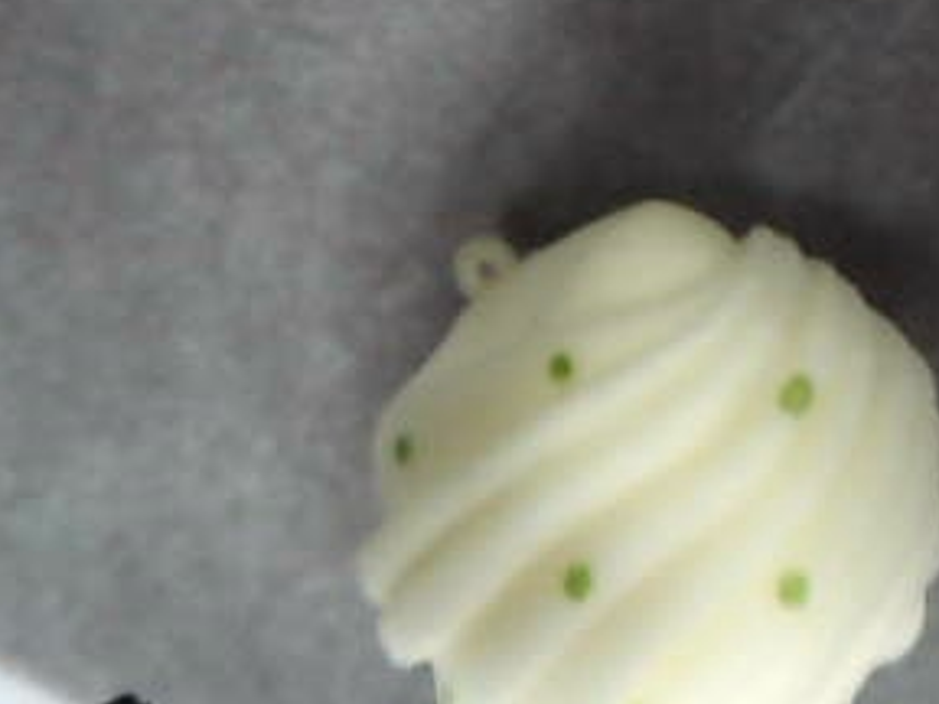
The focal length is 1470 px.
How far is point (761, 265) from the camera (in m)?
0.135
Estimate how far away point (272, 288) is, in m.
0.156
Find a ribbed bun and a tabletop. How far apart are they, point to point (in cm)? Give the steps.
Ribbed bun: at (663, 497), depth: about 12.9 cm
Tabletop: at (40, 4), depth: about 14.9 cm
Offset in the image plane: about 7.9 cm
Depth offset = 14.9 - 12.9 = 2.0 cm
Distance = sqrt(offset in the image plane^2 + depth offset^2) = sqrt(7.9^2 + 2.0^2) = 8.1 cm
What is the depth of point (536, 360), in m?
0.133
